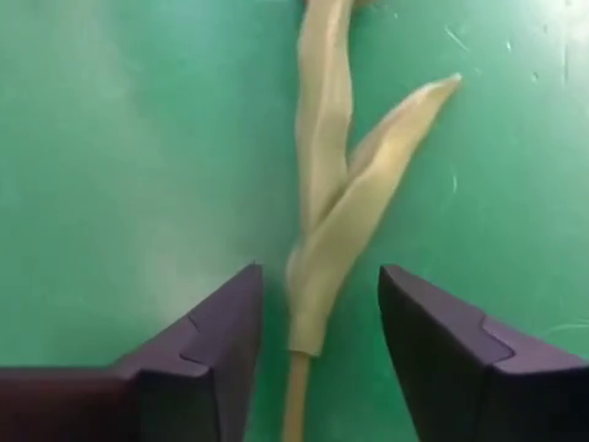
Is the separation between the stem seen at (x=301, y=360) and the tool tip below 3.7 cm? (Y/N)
Y
